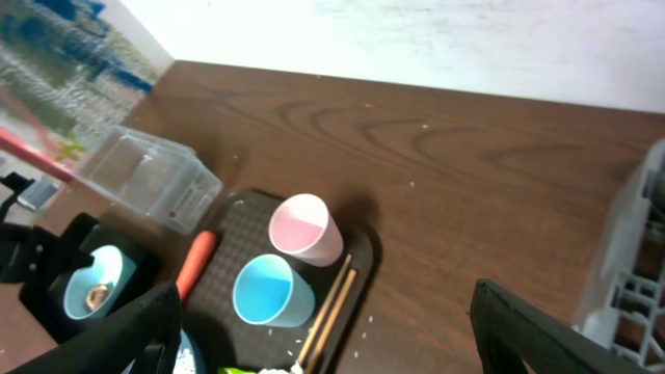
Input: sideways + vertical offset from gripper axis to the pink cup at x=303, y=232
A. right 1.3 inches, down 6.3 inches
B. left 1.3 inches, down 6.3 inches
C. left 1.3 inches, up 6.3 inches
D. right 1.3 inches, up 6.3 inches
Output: B.
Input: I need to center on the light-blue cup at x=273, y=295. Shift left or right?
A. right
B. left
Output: B.
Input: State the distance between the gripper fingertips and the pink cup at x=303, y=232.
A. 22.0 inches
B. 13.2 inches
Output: B.
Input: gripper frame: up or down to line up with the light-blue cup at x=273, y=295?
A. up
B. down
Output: B.
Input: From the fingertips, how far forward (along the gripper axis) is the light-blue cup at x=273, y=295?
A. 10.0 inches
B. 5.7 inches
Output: A.
